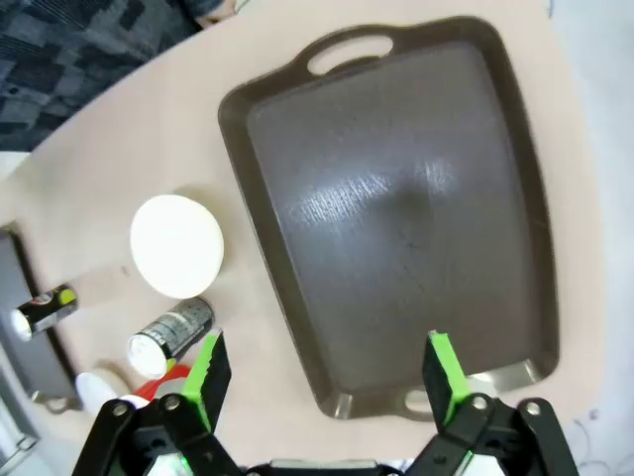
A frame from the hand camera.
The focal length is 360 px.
As for the spot at pixel (317, 220) and the spot at pixel (453, 80), the farther away is the spot at pixel (317, 220).
As the crow flies, the spot at pixel (317, 220) to the spot at pixel (292, 129) is 9.6 cm.
A string stretched from the spot at pixel (453, 80) to the spot at pixel (542, 62) would measure 9.9 cm.
Measured from the camera, the spot at pixel (429, 39) is 29.1 cm away.
From the lens, the spot at pixel (397, 409) is about 38.5 cm away.
Of the spot at pixel (542, 62) and the spot at pixel (86, 195), the camera is farther from the spot at pixel (86, 195).
The camera sees the spot at pixel (292, 129) at a depth of 34.9 cm.
